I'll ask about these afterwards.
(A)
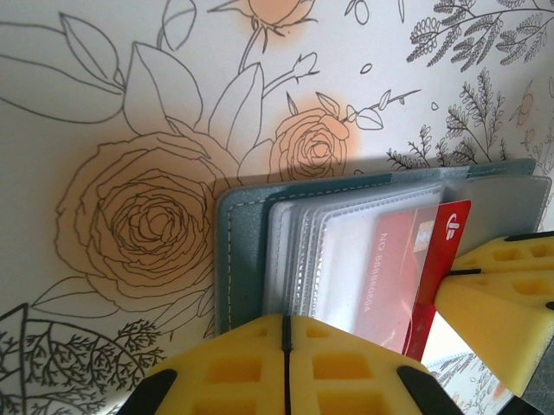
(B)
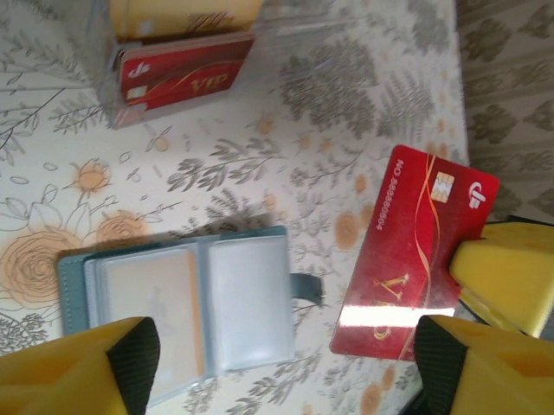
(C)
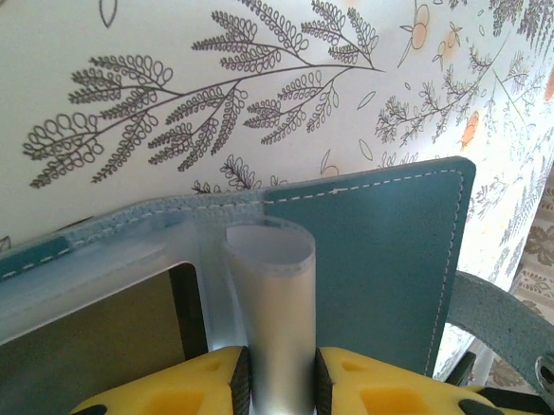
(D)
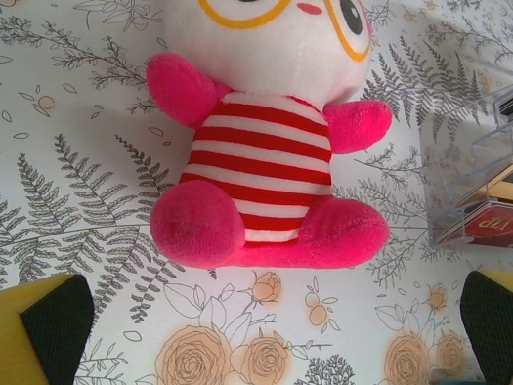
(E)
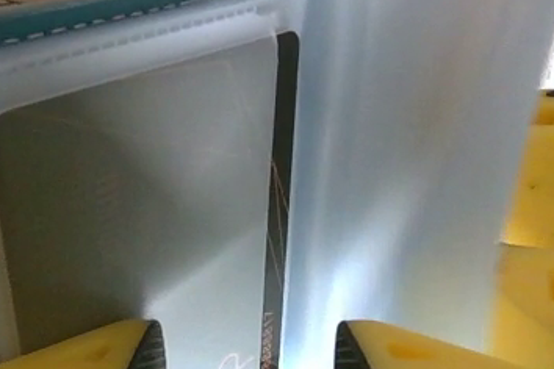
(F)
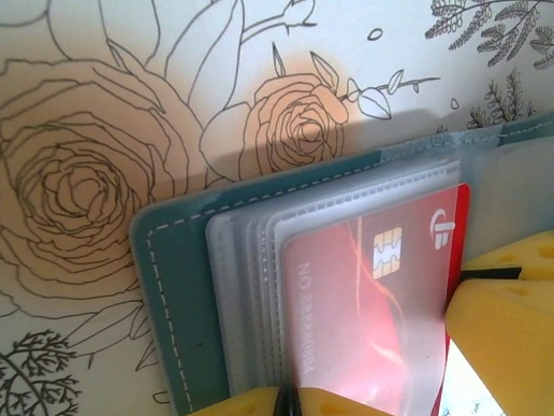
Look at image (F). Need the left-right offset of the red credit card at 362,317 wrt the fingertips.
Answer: 1.7 cm to the right.
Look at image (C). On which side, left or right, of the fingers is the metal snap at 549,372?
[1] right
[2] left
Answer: [1]
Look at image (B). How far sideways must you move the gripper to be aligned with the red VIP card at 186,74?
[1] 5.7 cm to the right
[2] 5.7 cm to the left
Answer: [2]
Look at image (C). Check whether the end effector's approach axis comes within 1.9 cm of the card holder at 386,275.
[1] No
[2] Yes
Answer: [1]
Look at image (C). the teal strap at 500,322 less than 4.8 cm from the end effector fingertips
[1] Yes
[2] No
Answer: [2]
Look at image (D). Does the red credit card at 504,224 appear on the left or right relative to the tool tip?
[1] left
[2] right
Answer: [2]
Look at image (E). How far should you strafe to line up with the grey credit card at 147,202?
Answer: 1.5 cm to the left.
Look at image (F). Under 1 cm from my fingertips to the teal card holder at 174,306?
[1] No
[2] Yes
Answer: [1]
